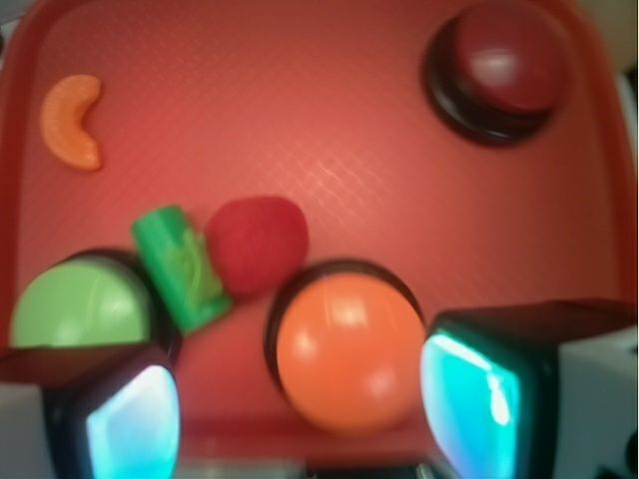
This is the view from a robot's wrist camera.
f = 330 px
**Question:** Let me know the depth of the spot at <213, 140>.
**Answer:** about 7.8 in

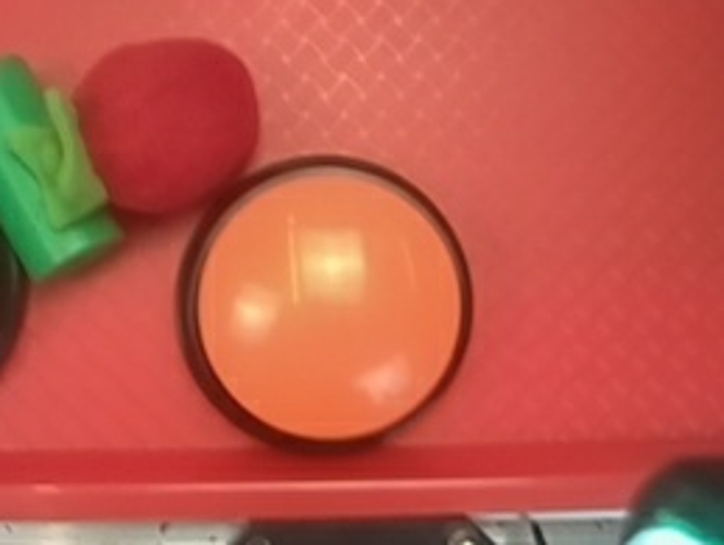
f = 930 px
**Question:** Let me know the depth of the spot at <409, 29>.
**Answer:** about 11.6 in

